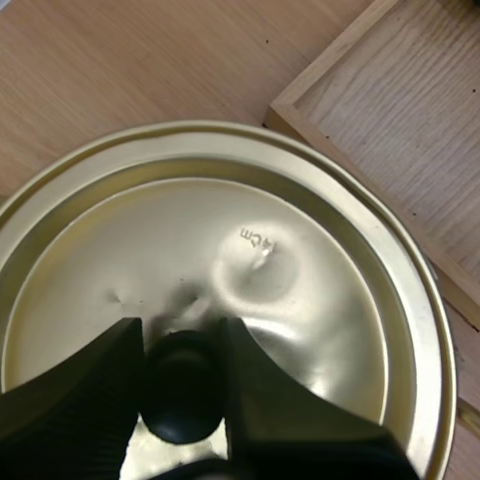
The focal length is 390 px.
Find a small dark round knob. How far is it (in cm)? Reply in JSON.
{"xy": [184, 395], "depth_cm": 11.0}
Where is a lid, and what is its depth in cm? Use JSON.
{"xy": [182, 225], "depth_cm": 13.4}
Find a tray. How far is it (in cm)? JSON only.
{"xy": [422, 92], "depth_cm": 20.3}
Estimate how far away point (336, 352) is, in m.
0.131
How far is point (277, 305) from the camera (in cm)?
13.2
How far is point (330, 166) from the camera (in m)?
0.131
